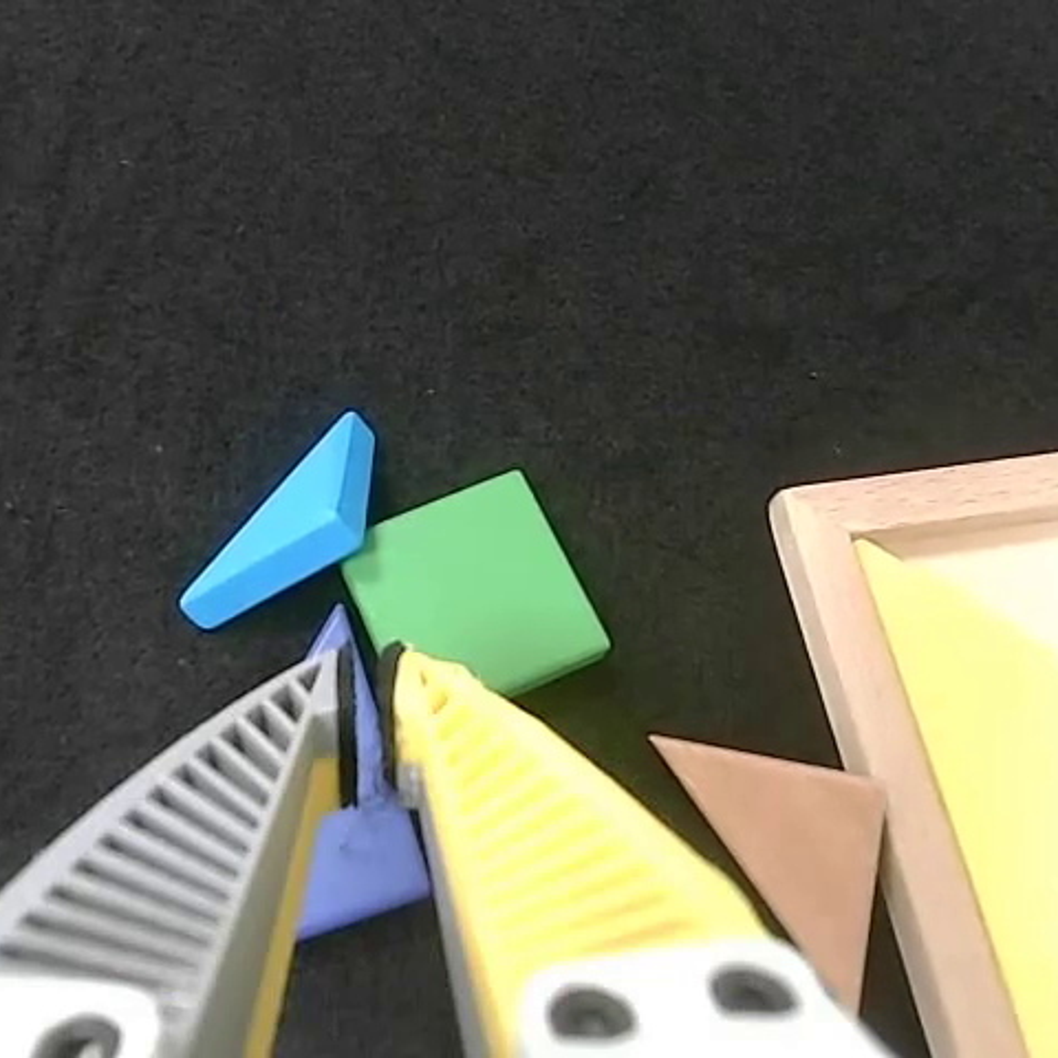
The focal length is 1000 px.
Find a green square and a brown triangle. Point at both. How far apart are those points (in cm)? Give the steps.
Green square: at (474, 580), depth ≈ 16.8 cm
Brown triangle: at (781, 838), depth ≈ 15.6 cm
Offset in the image plane ≈ 6.1 cm
Depth offset = 16.8 - 15.6 = 1.2 cm
Distance = sqrt(offset in the image plane^2 + depth offset^2) = sqrt(6.1^2 + 1.2^2) = 6.2 cm
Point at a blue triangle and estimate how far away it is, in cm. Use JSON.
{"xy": [287, 530], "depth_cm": 16.4}
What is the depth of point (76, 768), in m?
0.166
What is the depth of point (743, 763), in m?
0.160
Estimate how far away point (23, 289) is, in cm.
20.4
